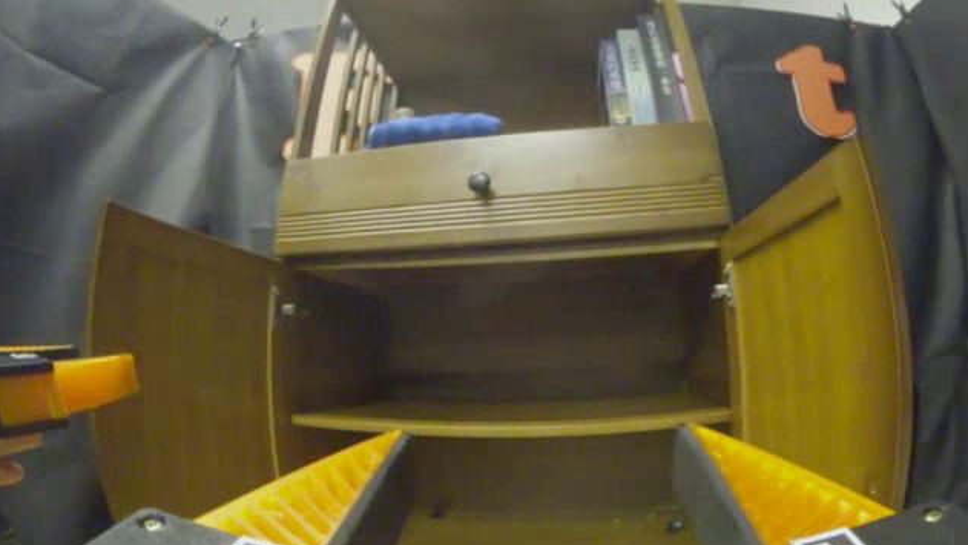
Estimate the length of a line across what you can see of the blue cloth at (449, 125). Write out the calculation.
Actual span ≈ 17.9 cm
Edges: (367, 135), (500, 120)
Span in the image = √((500 − 367)² + (135 − 120)²) = 134 px
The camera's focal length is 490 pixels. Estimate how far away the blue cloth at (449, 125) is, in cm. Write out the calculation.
Distance from the camera = focal length × actual span / span in the image = 490 × 17.9 / 134 = 65.5 cm
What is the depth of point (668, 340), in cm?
86.1
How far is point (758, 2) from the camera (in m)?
2.21
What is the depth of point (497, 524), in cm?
77.2
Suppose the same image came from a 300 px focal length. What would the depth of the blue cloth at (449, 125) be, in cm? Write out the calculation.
Distance from the camera = focal length × actual span / span in the image = 300 × 17.9 / 134 = 40.1 cm
